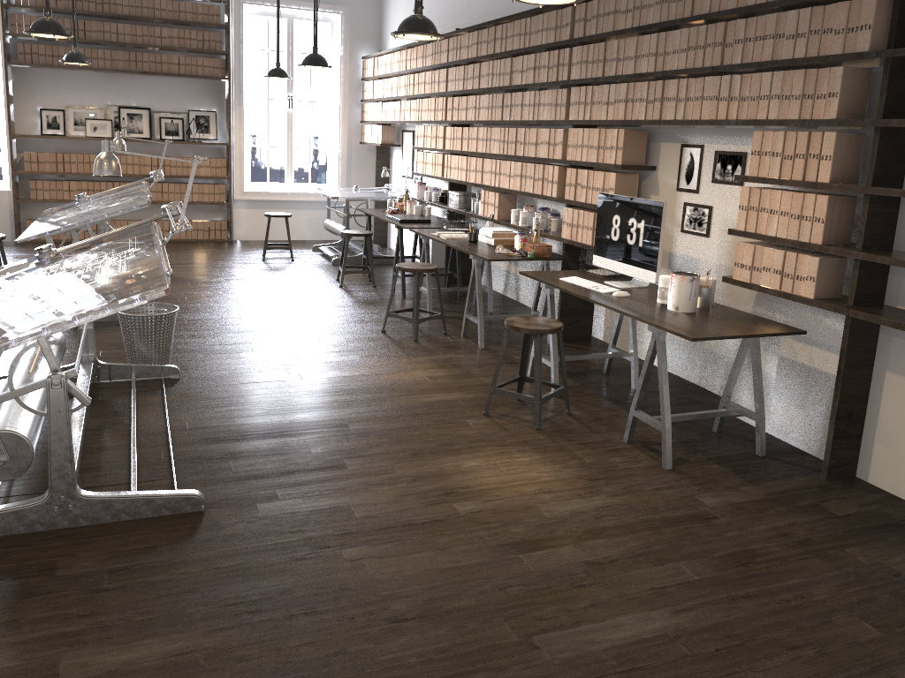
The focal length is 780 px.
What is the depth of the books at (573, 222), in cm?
560.5
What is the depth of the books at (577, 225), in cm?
553.8
